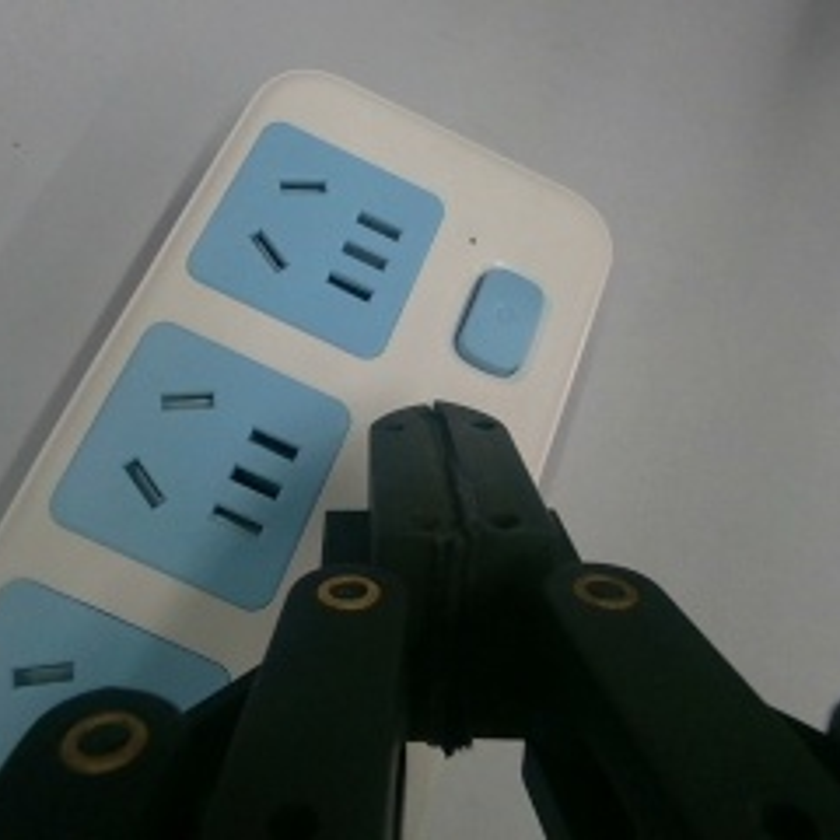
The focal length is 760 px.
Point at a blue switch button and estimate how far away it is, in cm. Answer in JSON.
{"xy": [498, 320], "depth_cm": 12.7}
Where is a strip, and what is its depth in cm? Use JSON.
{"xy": [197, 435], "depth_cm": 11.4}
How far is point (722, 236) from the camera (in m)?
0.178
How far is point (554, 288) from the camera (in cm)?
13.2
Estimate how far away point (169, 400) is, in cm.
11.6
